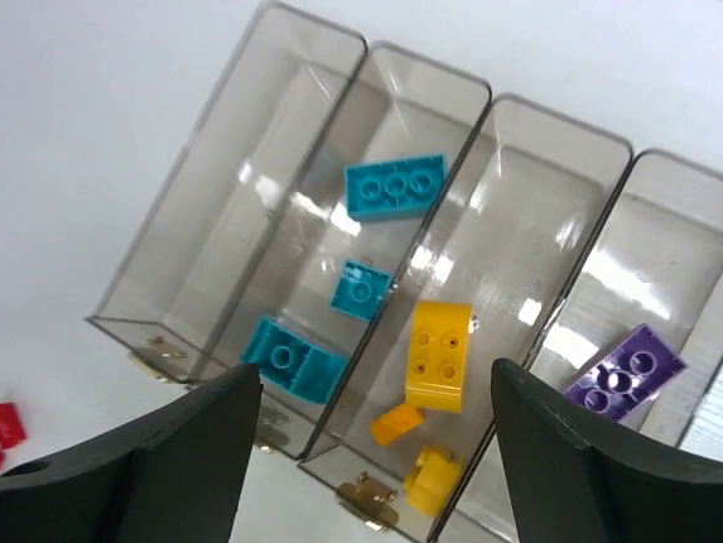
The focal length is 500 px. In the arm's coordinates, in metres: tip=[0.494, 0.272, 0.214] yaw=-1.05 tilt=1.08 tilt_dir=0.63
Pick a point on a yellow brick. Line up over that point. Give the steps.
Yellow brick: at (405, 417)
Spot straight below the gripper: (431, 385)
Offset right in the picture ≈ -0.019 m
Offset up in the picture ≈ -0.018 m
Picture right, in the arm's axes = (cos(yaw), sin(yaw)) = (cos(-1.05), sin(-1.05)) = (0.498, -0.867)
Picture up, in the arm's axes = (-sin(yaw), cos(yaw)) = (0.867, 0.498)
Move = offset right * picture right + offset up * picture up = -0.019 * (0.498, -0.867) + (-0.018) * (0.867, 0.498) = (-0.025, 0.008) m
Target = tip + move = (0.494, 0.272) + (-0.025, 0.008) = (0.469, 0.280) m
Distance to move = sqrt((-0.025)^2 + 0.008^2) = 0.026 m
Lined up to begin with (within 0.02 m)? 0.026 >= 0.02, so no
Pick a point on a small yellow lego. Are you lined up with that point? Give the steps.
Small yellow lego: at (438, 344)
Spot straight below the gripper: (431, 385)
Offset right in the picture ≈ 0.005 m
Offset up in the picture ≈ 0.023 m
Picture right, in the arm's axes = (cos(yaw), sin(yaw)) = (cos(-1.05), sin(-1.05)) = (0.498, -0.867)
Picture up, in the arm's axes = (-sin(yaw), cos(yaw)) = (0.867, 0.498)
Move = offset right * picture right + offset up * picture up = 0.005 * (0.498, -0.867) + 0.023 * (0.867, 0.498) = (0.022, 0.007) m
Target = tip + move = (0.494, 0.272) + (0.022, 0.007) = (0.516, 0.279) m
Distance to move = sqrt(0.022^2 + 0.007^2) = 0.023 m
Lined up (within 0.02 m)? 0.023 >= 0.02, so no
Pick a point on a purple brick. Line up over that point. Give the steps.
Purple brick: at (640, 365)
Spot straight below the gripper: (431, 385)
Offset right in the picture ≈ 0.113 m
Offset up in the picture ≈ 0.009 m
Picture right, in the arm's axes = (cos(yaw), sin(yaw)) = (cos(-1.05), sin(-1.05)) = (0.498, -0.867)
Picture up, in the arm's axes = (-sin(yaw), cos(yaw)) = (0.867, 0.498)
Move = offset right * picture right + offset up * picture up = 0.113 * (0.498, -0.867) + 0.009 * (0.867, 0.498) = (0.064, -0.093) m
Target = tip + move = (0.494, 0.272) + (0.064, -0.093) = (0.558, 0.179) m
Distance to move = sqrt(0.064^2 + (-0.093)^2) = 0.113 m
Lined up to begin with (within 0.02 m)? 0.113 >= 0.02, so no
